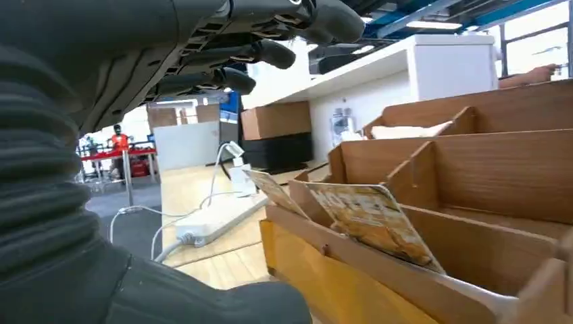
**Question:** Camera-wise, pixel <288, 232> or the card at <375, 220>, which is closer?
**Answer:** card at <375, 220>

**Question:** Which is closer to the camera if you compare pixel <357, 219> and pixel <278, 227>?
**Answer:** pixel <357, 219>

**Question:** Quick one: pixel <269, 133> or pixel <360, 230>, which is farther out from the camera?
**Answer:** pixel <269, 133>

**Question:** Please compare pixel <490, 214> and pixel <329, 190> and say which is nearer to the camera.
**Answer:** pixel <329, 190>

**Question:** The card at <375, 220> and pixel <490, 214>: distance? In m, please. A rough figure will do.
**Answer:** 0.11

